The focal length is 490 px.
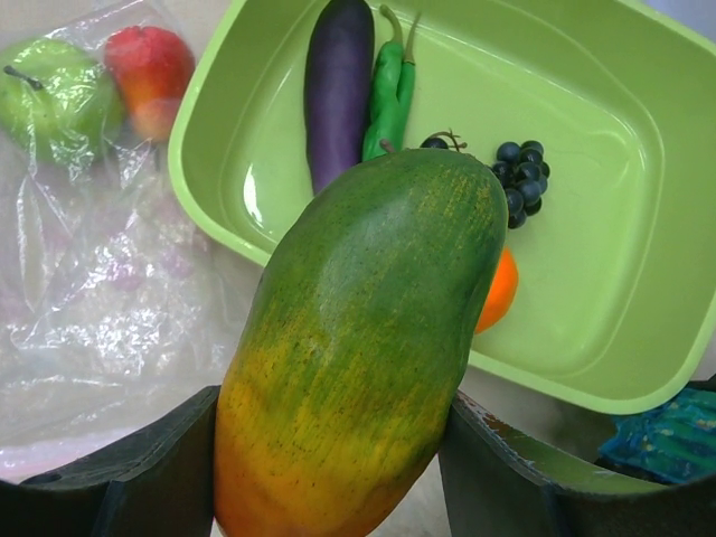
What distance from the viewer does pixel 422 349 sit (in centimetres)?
11.0

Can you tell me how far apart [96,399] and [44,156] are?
164 millimetres

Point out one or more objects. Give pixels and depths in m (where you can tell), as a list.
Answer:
- green-and-orange mango (365,337): 0.107 m
- green pod (387,94): 0.354 m
- purple eggplant (338,78): 0.343 m
- orange (499,293)

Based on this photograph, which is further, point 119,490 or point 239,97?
point 239,97

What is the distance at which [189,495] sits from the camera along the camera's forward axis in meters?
0.10

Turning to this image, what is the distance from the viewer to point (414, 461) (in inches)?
4.47

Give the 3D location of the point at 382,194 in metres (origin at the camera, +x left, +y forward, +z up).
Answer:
(-0.006, 0.116, 0.018)

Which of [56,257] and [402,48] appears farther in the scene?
[402,48]

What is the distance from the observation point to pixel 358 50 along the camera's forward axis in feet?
1.14

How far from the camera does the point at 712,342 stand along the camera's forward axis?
0.39 metres

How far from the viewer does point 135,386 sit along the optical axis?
0.33 metres

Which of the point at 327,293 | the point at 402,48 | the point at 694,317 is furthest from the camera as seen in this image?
the point at 402,48

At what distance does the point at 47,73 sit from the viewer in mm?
291

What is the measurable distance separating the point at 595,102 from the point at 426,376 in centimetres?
38.6

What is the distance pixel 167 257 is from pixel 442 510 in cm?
26.6

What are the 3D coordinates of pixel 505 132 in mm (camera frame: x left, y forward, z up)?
(-119, 399, 110)

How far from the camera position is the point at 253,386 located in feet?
0.37

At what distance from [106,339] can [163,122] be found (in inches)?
6.25
